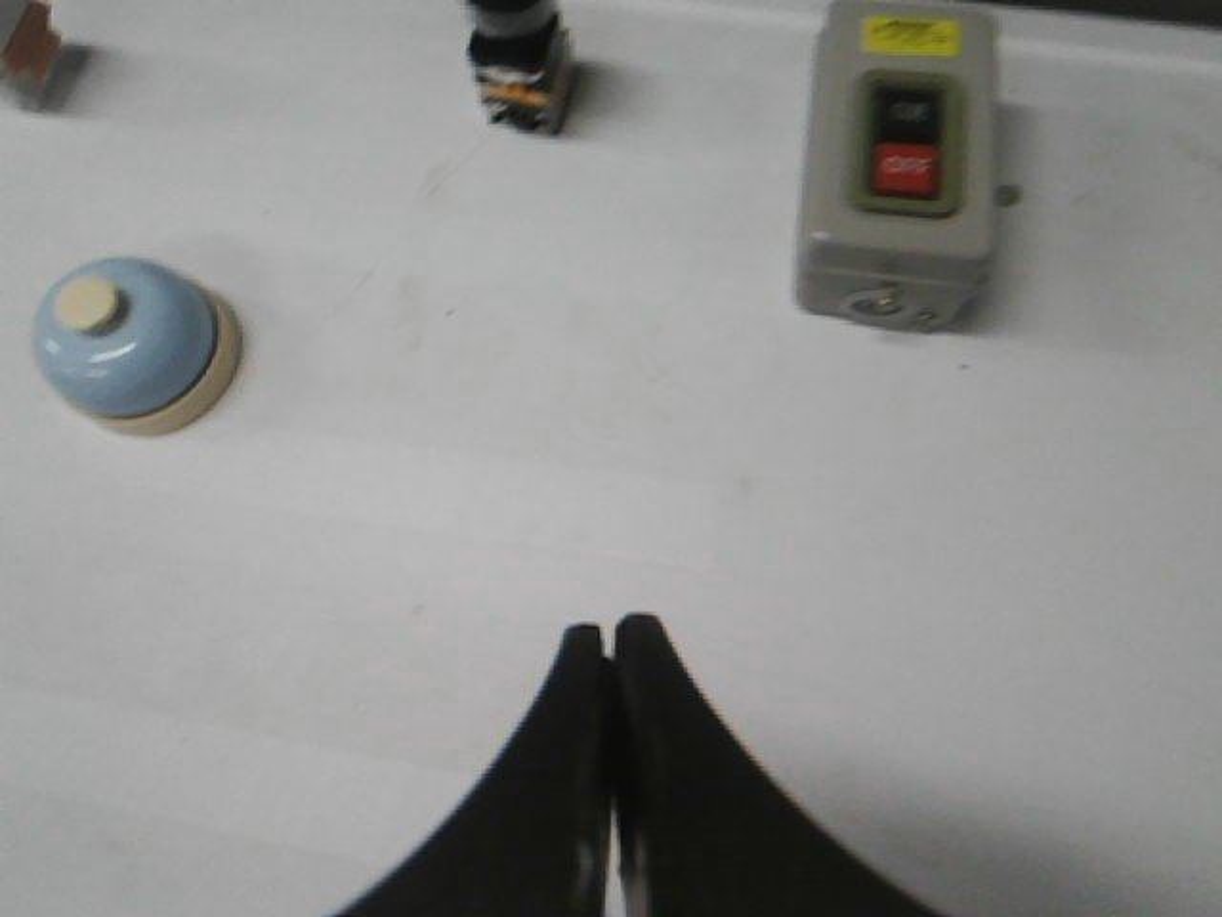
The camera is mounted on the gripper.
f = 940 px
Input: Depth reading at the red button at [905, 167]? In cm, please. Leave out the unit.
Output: 29.8
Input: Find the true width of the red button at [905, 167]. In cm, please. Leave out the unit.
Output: 2.0
